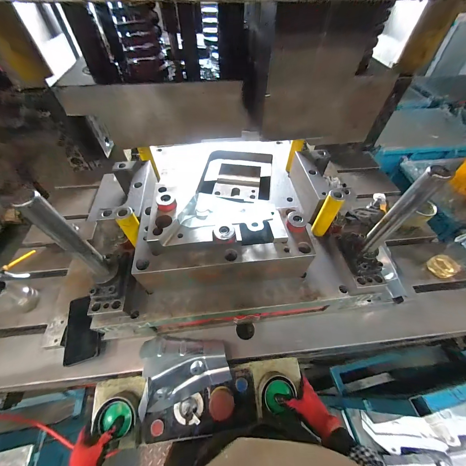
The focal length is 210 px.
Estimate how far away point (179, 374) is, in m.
0.47
